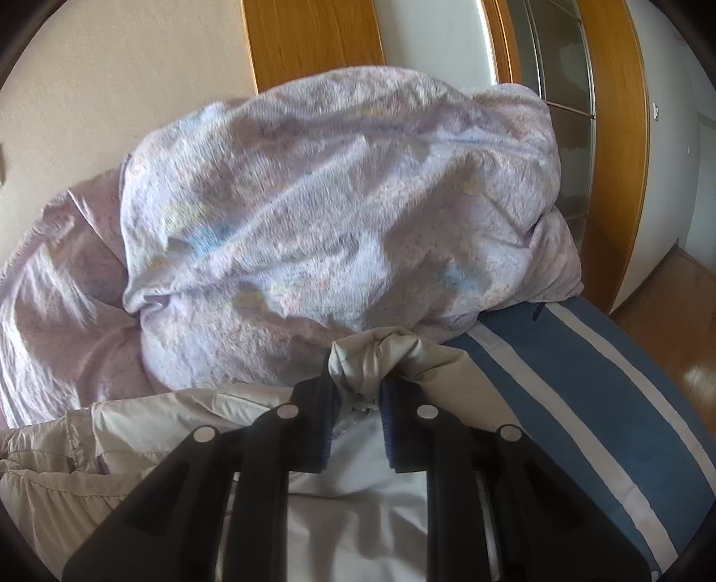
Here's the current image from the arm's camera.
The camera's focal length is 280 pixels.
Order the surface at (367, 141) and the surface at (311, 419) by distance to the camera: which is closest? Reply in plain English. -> Comparing how far the surface at (367, 141) and the surface at (311, 419) are from the camera, the nearer is the surface at (311, 419).
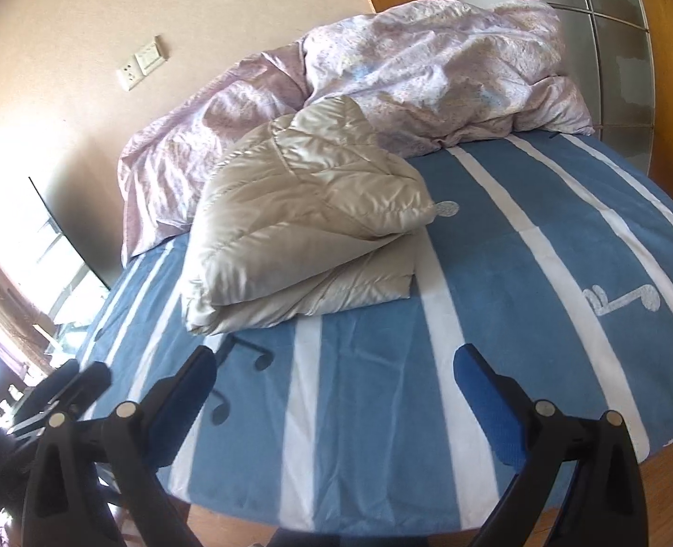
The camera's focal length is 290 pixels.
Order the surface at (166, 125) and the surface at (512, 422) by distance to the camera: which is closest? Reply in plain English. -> Comparing how far the surface at (166, 125) and the surface at (512, 422) are from the camera, the nearer is the surface at (512, 422).
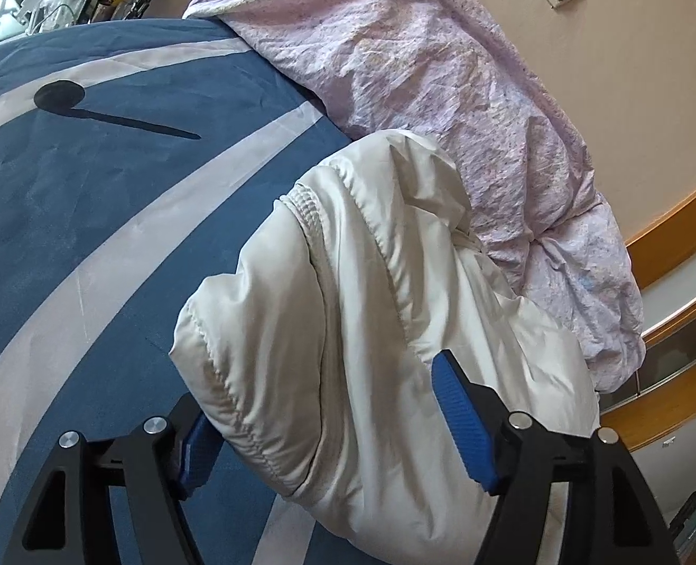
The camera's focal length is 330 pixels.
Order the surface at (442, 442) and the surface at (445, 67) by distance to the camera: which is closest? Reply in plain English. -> Comparing how far the surface at (442, 442) and the surface at (445, 67) are from the camera, the nearer is the surface at (442, 442).
